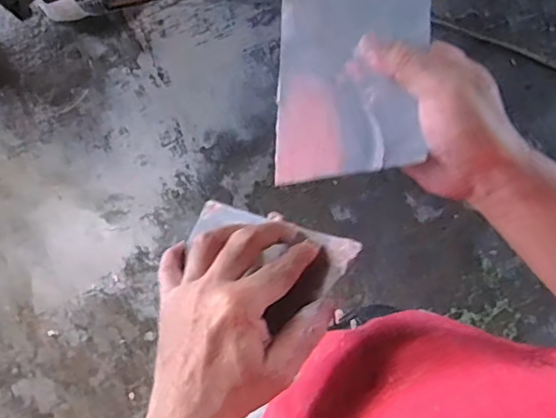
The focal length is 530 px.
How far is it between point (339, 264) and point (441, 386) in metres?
0.11

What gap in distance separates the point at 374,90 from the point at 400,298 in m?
1.30

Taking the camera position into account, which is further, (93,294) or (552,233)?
(93,294)

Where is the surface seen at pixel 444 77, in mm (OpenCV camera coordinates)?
(103, -82, 330)

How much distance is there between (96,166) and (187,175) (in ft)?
0.88

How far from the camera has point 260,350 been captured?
34.7 centimetres

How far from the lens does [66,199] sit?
1.52m

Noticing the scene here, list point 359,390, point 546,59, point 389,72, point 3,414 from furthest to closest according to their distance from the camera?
point 546,59, point 3,414, point 359,390, point 389,72

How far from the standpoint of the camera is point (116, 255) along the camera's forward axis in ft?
4.91

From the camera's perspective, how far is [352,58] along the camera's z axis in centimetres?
35.9

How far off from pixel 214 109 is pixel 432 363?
4.247ft

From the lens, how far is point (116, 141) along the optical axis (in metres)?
1.57

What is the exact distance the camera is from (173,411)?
1.106ft

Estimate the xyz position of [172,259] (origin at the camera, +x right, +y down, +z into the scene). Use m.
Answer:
(-0.084, 0.040, 0.423)

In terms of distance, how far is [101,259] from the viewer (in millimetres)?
1489

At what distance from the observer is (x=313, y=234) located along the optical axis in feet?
1.41

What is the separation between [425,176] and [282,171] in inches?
3.85

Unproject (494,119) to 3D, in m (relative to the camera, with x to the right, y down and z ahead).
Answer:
(0.133, -0.055, 0.330)

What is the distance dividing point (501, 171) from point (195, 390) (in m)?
0.23

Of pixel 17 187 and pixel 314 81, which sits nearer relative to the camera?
pixel 314 81

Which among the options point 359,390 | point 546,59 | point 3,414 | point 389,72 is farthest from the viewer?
point 546,59

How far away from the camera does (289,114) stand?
1.200 ft

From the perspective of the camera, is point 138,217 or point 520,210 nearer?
point 520,210
